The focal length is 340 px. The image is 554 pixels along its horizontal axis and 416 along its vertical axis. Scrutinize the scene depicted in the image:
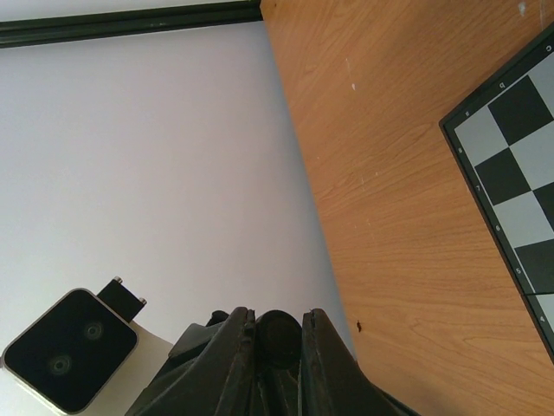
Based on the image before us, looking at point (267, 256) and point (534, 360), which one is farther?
point (267, 256)

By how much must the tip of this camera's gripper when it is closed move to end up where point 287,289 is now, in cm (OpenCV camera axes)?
(1.9, 11.9, 52.8)

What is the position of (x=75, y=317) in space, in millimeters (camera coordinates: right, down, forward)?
(-93, 52, 156)

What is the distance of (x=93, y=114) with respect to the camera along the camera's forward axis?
603 millimetres

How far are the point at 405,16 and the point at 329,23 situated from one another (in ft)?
0.474

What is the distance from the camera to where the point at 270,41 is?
0.637 metres

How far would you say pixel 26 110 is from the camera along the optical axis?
0.580 m

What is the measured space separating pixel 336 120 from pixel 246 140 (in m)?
0.237

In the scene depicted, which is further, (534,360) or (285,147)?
(285,147)

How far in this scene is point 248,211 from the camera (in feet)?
2.078

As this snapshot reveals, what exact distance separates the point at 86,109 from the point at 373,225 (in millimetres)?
532

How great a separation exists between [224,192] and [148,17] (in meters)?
0.363

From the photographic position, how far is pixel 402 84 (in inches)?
12.75

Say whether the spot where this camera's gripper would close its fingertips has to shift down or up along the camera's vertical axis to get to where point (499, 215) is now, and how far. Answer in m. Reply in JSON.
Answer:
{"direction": "up", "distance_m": 0.026}

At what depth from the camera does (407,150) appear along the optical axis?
0.340 meters

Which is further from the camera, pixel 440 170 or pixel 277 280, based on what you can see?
pixel 277 280

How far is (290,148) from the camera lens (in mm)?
670

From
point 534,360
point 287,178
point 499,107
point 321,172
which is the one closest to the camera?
point 499,107

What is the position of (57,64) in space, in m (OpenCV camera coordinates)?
(-0.395, -0.256, 0.604)

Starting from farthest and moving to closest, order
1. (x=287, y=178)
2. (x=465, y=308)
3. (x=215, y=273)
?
1. (x=287, y=178)
2. (x=215, y=273)
3. (x=465, y=308)

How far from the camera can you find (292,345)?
87 millimetres

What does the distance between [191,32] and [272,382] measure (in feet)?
2.359

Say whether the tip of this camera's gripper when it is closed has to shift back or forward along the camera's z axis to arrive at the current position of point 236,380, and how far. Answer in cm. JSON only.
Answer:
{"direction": "back", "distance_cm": 3.7}

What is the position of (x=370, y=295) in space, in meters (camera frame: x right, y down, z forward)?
(0.135, 0.128, 0.488)

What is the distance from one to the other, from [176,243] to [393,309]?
372 millimetres

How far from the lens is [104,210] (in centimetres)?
58.1

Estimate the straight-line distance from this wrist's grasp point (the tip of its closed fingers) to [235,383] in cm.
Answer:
3.9
